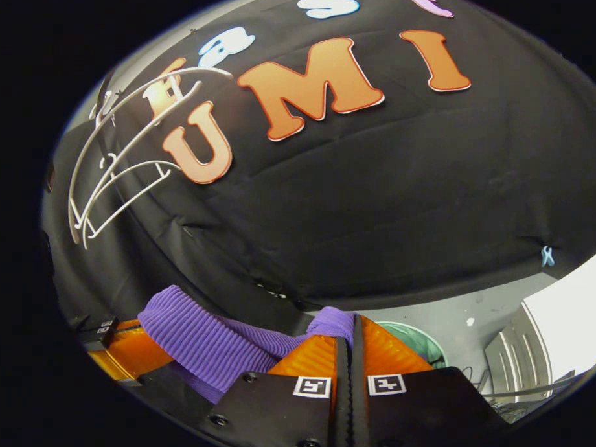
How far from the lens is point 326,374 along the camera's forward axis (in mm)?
69

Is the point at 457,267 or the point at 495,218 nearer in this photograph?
the point at 495,218

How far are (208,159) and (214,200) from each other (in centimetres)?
21.4

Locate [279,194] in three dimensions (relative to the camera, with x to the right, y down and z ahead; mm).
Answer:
(-69, -117, 744)

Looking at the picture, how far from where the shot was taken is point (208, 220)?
95.3cm

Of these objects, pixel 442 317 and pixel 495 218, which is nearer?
pixel 495 218

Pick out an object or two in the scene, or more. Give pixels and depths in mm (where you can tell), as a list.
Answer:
- small clip (548, 254)
- grey floor (479, 317): 665 mm
- bare white hangers (116, 168)
- green hamper (417, 339): 474 mm

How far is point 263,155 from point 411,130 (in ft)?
1.580

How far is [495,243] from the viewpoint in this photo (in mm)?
634

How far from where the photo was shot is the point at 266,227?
873 mm

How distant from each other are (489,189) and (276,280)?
1.191 m

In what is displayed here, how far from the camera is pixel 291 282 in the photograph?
1.146 meters

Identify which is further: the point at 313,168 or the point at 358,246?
the point at 358,246

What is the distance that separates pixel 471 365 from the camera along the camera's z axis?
47.8 centimetres

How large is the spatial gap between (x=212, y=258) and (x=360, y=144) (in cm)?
95.5

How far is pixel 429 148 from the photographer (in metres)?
0.520

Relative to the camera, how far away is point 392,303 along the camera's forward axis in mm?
1066

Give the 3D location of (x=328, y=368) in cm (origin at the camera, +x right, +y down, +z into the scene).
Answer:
(1.0, 7.7, 7.4)
